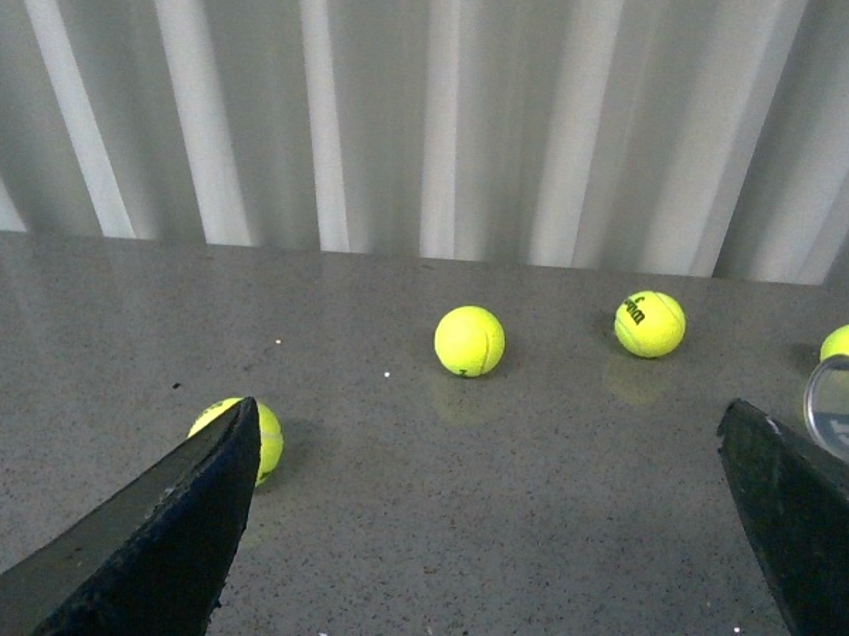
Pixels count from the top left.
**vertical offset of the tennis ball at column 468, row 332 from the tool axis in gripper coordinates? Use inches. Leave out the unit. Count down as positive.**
8.4

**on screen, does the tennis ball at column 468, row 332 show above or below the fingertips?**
above

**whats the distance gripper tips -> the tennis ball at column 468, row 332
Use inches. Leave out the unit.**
16.6

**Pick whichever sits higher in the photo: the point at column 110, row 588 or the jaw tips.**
the jaw tips

